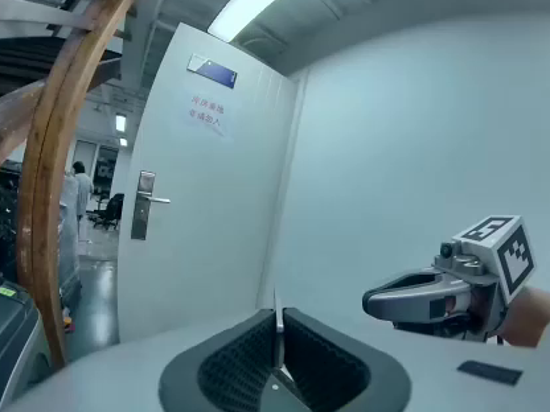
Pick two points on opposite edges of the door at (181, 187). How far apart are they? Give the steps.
True size ≈ 83.6 cm
Opposite edges: (128, 177), (277, 205)
Apparent size = √((277 - 128)² + (205 - 177)²) = 152 px
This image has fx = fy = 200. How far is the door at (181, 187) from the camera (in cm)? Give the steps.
Distance from the camera = focal length × true size / apparent size = 200 × 83.6 / 152 = 110.0 cm
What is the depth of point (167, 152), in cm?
88.8
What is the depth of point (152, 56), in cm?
140.1
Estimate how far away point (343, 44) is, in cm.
97.0
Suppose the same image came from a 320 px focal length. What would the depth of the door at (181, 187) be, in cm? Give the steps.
Distance from the camera = focal length × true size / apparent size = 320 × 83.6 / 152 = 176.0 cm
